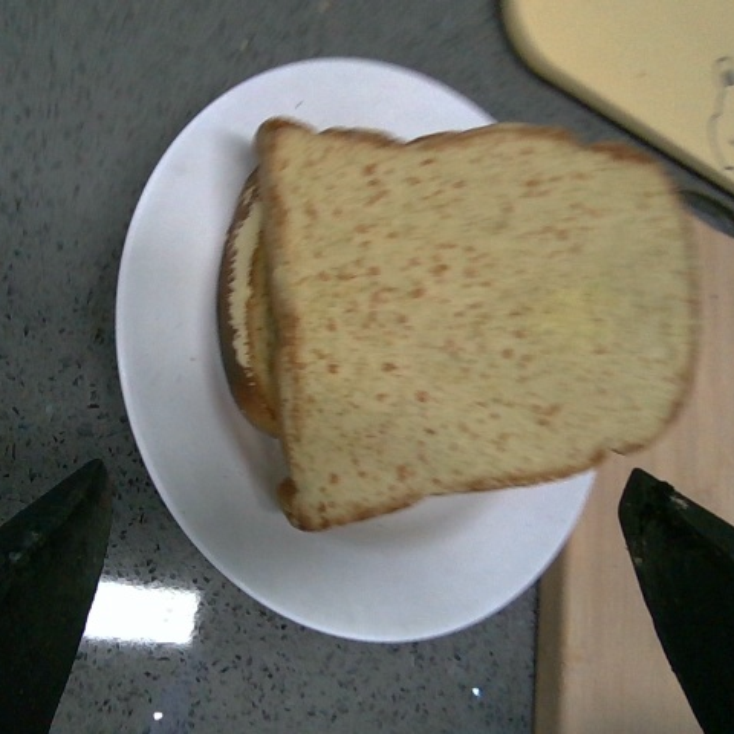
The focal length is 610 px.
(1) Is the tool tip closer to the yellow bear tray near 696,75 or the plate near 421,572?
Solution: The plate.
